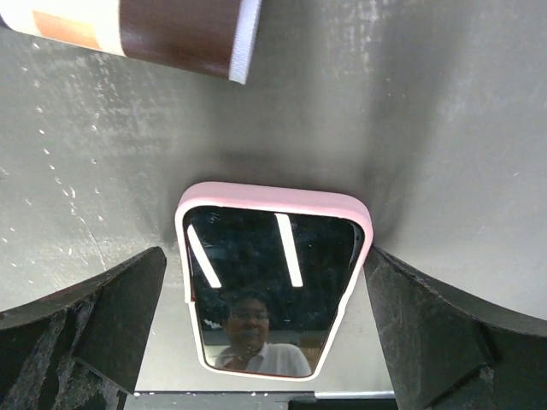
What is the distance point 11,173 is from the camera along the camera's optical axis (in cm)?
13.1

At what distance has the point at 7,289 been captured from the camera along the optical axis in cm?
18.8

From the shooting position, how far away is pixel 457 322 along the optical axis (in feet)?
0.254

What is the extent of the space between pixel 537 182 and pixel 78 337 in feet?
0.503

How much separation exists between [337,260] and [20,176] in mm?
131

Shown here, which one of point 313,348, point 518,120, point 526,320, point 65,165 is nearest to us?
point 526,320

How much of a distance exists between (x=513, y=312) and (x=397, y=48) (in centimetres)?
7.5

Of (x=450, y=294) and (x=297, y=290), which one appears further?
(x=297, y=290)

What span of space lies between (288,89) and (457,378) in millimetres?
89

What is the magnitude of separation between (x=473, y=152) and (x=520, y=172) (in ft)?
0.067

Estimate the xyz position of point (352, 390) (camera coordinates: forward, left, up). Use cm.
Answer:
(25.7, -6.1, -14.2)

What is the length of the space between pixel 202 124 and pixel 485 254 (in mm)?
131

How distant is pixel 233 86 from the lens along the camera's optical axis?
0.103m

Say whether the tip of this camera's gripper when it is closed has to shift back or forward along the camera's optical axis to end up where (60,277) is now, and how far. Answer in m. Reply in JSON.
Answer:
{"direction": "forward", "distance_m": 0.028}

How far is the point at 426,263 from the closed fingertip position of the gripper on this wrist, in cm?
7.4

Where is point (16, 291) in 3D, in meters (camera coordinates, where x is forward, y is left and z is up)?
(0.189, 0.147, -0.048)

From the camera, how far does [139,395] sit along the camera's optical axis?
0.937 feet

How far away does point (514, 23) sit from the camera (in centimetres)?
8.7

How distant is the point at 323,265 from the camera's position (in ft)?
0.463

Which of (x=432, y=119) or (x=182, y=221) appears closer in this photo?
(x=432, y=119)

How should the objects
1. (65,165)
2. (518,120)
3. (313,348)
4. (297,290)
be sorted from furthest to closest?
1. (313,348)
2. (297,290)
3. (65,165)
4. (518,120)

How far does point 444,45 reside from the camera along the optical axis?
0.091 m

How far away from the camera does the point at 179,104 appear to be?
0.107 meters

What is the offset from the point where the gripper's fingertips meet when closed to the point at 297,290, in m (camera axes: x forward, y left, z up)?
(0.005, -0.015, -0.018)

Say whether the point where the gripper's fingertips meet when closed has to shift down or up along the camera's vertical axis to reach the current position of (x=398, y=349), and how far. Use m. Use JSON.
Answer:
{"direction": "down", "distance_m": 0.028}

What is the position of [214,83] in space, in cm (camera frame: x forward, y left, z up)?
(10.2, 1.8, 3.8)

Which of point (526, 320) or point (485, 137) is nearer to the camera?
point (526, 320)
